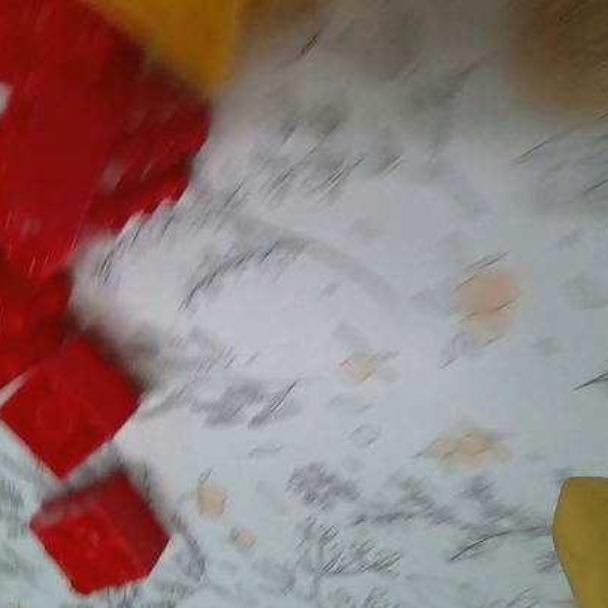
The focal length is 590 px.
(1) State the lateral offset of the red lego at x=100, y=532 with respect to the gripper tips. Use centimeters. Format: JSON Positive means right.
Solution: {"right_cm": -5.6}
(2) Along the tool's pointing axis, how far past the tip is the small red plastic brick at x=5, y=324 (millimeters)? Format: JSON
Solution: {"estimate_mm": 78}
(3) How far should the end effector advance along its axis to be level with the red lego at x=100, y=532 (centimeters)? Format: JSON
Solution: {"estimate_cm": 7.6}
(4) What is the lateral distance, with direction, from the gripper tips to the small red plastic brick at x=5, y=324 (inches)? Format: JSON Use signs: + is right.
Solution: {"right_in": -2.9}
